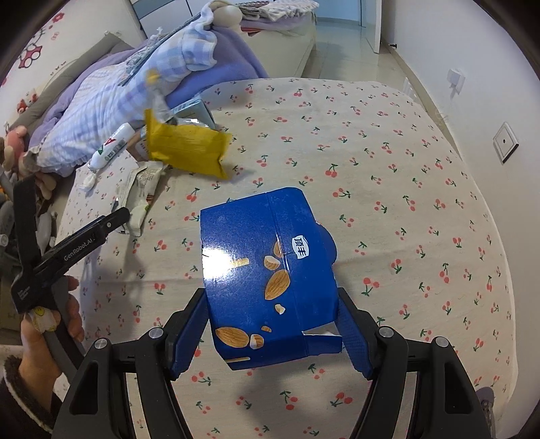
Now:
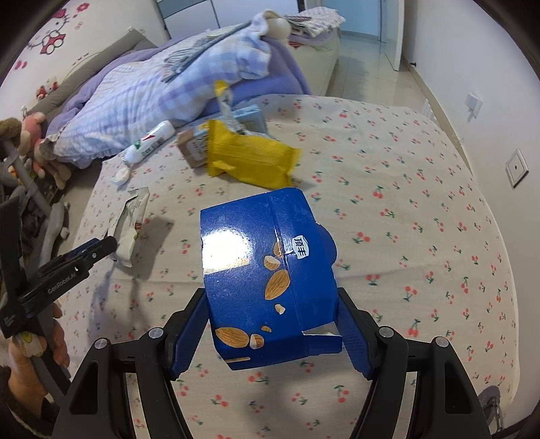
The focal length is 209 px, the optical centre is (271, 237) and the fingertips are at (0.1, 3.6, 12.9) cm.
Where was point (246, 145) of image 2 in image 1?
[176, 135]
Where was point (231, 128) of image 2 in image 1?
[161, 119]
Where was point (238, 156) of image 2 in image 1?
[171, 147]
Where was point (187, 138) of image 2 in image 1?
[136, 140]
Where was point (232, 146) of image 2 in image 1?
[164, 137]
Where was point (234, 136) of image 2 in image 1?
[164, 127]
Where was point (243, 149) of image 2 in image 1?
[174, 139]
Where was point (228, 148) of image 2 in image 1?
[162, 139]
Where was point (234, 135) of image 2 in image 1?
[164, 126]
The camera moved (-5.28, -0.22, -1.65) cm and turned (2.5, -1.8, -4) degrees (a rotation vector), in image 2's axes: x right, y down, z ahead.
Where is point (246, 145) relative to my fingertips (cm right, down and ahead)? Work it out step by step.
In image 1: (176, 135)
Lens distortion: too large to triangulate
Depth ≈ 20.7 cm
Right of the camera ≈ -2.7 cm
Down from the camera ≈ -9.9 cm
Offset = (right, down, depth) − fingertips = (-2.7, -9.9, 20.7) − (0.1, 3.6, 12.9) = (-2.8, -13.5, 7.8) cm
Between the fingers? no
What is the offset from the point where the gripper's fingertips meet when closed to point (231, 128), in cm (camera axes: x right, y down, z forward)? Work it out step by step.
In image 1: (161, 119)
Lens distortion: too large to triangulate
Depth ≈ 21.5 cm
Right of the camera ≈ -4.7 cm
Down from the camera ≈ -12.7 cm
Offset = (right, down, depth) − fingertips = (-4.7, -12.7, 21.5) − (0.1, 3.6, 12.9) = (-4.8, -16.3, 8.6) cm
Between the fingers? no
